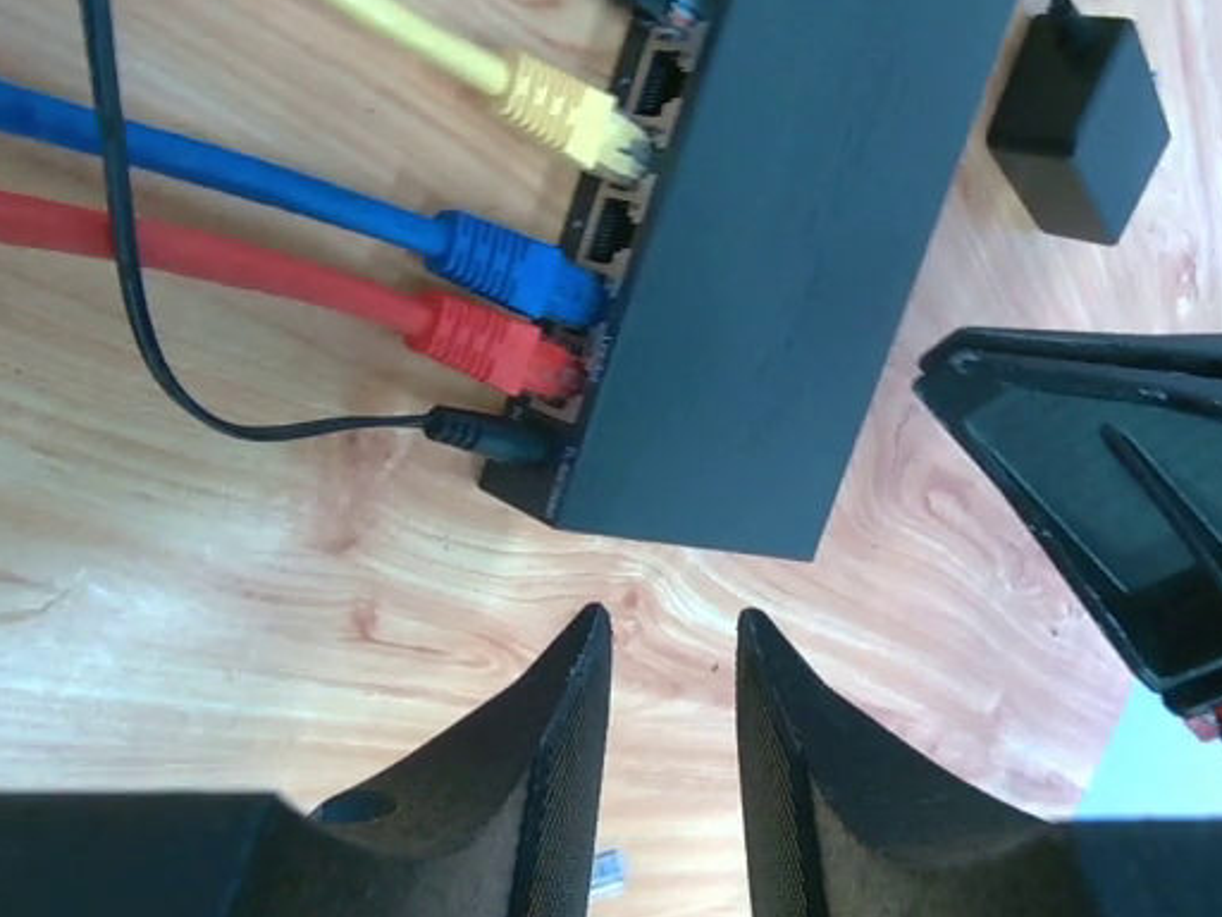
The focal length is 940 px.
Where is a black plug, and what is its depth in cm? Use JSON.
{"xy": [1077, 137], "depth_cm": 28.0}
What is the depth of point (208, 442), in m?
0.149
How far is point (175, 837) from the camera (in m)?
0.033
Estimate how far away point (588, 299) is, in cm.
17.4
